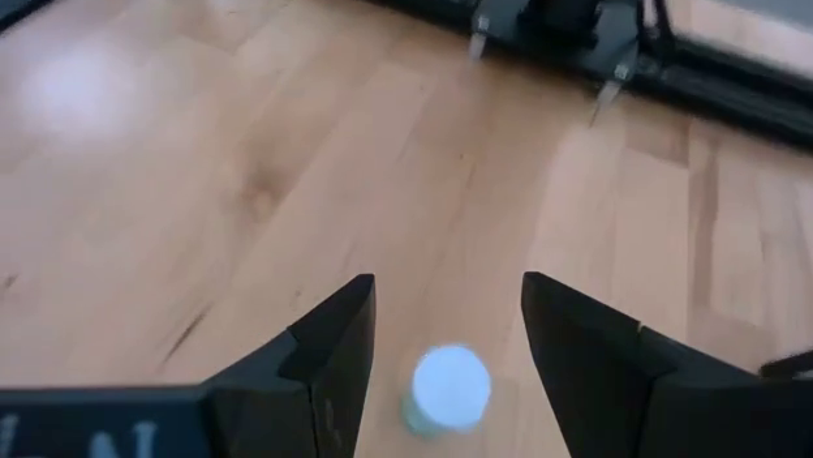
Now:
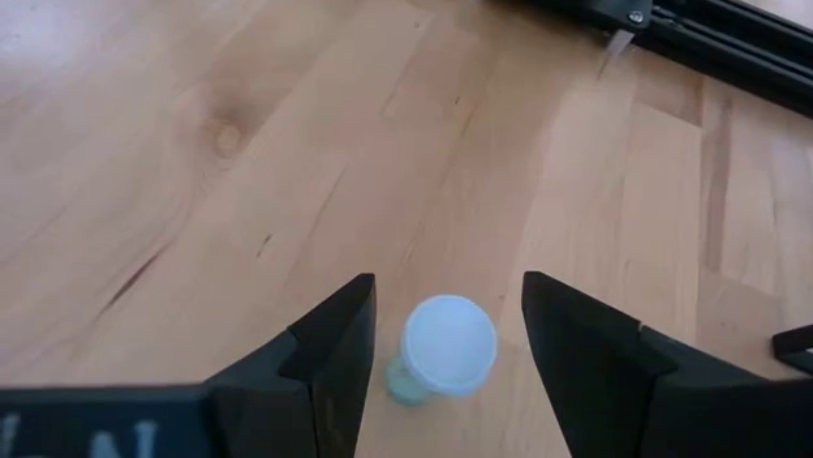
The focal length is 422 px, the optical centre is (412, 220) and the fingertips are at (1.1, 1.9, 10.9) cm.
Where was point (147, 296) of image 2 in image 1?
[199, 348]
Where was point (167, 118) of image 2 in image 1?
[211, 188]
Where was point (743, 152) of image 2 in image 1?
[730, 188]
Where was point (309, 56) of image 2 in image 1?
[329, 124]
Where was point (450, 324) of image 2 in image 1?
[452, 373]
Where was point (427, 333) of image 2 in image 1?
[432, 379]
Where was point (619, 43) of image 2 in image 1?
[608, 93]
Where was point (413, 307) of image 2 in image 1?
[421, 357]
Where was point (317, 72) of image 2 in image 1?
[336, 138]
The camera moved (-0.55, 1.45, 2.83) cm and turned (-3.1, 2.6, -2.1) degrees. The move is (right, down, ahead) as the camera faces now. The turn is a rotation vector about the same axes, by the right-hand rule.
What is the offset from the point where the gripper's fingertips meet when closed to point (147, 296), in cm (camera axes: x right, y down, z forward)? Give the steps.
In image 1: (199, 348)
Lens distortion: small
Without the rotation = (199, 348) rotated by (3.1, -2.6, 2.1) degrees = (173, 318)
Disparity in x = 173 − 147 = 26 px
Pixels from centre = 173 − 412 = -239 px
Depth = (focal length × move right − pixels from centre × move ahead) / disparity = (422 × (-0.55) − (-239) × 2.83) / 26 = (-232.1 − (-676.37)) / 26 = 444.27 / 26 = 17.1 cm
Right of the camera ≈ -10.9 cm
Down from the camera ≈ 3.1 cm
Offset = (right, down, depth) − fingertips = (-10.9, 3.1, 17.1) − (1.1, 1.9, 10.9) = (-12.0, 1.2, 6.2) cm
Would closing now pinch that exact spot? no
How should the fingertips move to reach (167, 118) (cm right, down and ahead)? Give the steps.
In image 1: (211, 188)
Lens distortion: small
Without the rotation = (211, 188) rotated by (3.1, -2.6, 2.1) degrees = (187, 156)
Disparity in y = 156 − 118 = 38 px
Pixels from centre = 156 − 220 = -64 px
Depth = (focal length × move down − pixels from centre × move ahead) / disparity = (422 × 1.45 − (-64) × 2.83) / 38 = (611.9 − (-181.12)) / 38 = 793.02 / 38 = 20.9 cm
Right of the camera ≈ -12.3 cm
Down from the camera ≈ -5.1 cm
Offset = (right, down, depth) − fingertips = (-12.3, -5.1, 20.9) − (1.1, 1.9, 10.9) = (-13.4, -7.0, 10.0) cm
Would closing now pinch that exact spot? no
